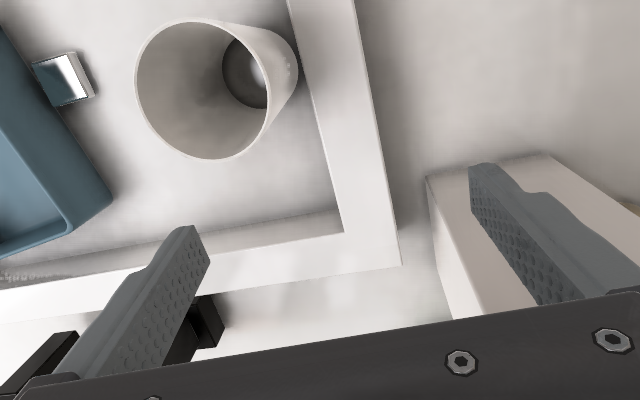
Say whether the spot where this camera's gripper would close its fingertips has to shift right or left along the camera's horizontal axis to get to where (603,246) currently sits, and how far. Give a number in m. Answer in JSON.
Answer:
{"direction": "right", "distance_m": 0.061}

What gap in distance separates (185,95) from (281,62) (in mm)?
64

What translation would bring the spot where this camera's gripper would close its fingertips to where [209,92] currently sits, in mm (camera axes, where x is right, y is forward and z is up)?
(-82, 110, 83)

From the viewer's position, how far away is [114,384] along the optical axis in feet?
0.22

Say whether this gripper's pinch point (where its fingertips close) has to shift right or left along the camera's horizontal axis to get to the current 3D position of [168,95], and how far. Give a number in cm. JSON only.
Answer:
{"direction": "left", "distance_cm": 9.1}

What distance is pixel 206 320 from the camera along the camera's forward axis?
391mm

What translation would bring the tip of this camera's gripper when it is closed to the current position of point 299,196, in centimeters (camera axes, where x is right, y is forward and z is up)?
(-2.2, 18.3, 1.0)

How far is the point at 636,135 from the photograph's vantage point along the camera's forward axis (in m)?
0.30

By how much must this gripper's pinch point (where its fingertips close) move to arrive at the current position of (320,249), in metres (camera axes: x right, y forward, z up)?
(-0.004, 0.148, -0.033)

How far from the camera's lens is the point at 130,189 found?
0.35 meters

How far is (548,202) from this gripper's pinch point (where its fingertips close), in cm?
7.7

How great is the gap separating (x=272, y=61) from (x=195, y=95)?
0.07 metres

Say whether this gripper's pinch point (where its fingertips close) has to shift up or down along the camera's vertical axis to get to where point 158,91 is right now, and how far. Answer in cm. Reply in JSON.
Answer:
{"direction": "up", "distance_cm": 6.7}

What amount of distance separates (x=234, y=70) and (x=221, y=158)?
11.8 cm

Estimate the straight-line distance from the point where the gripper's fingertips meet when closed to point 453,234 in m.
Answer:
0.11

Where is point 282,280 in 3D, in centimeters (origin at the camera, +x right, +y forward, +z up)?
(-3.2, 31.8, -6.8)

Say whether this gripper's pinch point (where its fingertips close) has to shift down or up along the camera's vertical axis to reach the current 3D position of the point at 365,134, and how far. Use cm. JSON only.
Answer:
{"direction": "up", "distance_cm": 5.2}

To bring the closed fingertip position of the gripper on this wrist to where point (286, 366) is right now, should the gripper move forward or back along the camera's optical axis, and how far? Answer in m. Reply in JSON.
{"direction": "back", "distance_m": 0.091}

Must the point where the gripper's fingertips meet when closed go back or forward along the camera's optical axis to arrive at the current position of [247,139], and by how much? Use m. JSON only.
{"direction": "forward", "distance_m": 0.066}

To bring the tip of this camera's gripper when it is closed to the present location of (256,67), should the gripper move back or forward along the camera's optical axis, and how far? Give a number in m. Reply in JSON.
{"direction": "forward", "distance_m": 0.131}
